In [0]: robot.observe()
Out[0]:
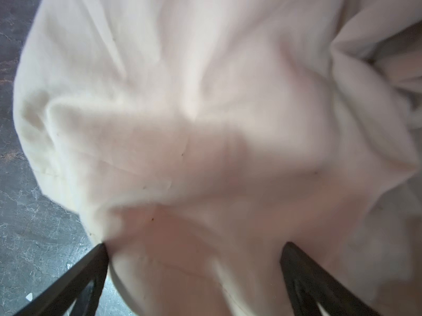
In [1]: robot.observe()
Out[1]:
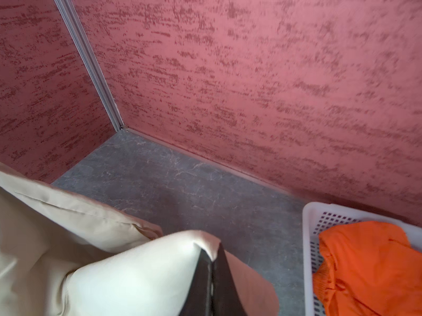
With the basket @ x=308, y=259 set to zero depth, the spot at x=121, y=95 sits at 36.3 cm.
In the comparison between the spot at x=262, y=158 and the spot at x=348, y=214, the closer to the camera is the spot at x=348, y=214.
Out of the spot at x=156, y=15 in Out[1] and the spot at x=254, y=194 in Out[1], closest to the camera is the spot at x=156, y=15 in Out[1].
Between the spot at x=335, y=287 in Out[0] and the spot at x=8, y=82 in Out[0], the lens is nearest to the spot at x=335, y=287 in Out[0].
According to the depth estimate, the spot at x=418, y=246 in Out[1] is 38.0 cm from the camera.
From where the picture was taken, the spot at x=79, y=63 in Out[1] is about 63.2 cm away.
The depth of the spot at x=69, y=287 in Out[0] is 6.4 cm.
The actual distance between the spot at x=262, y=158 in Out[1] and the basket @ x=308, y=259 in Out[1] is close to 27.7 cm.
